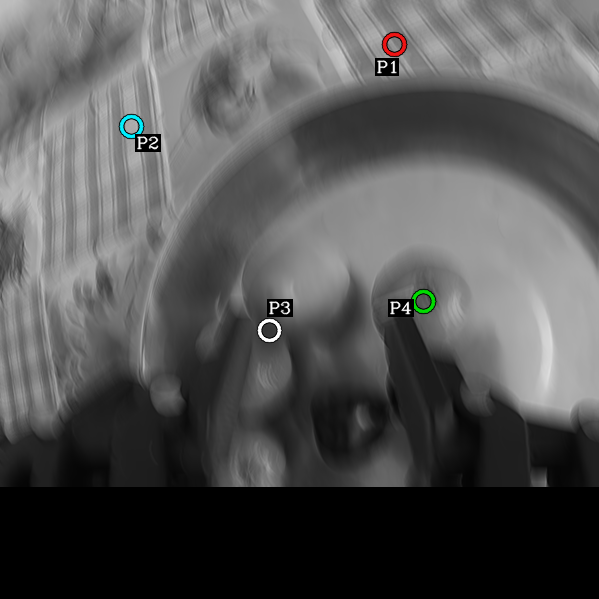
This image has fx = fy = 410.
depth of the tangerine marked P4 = 12.8cm
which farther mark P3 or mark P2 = Mark P2
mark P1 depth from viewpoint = 20.0cm
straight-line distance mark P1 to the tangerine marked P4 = 14.7cm
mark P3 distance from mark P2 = 18.7cm
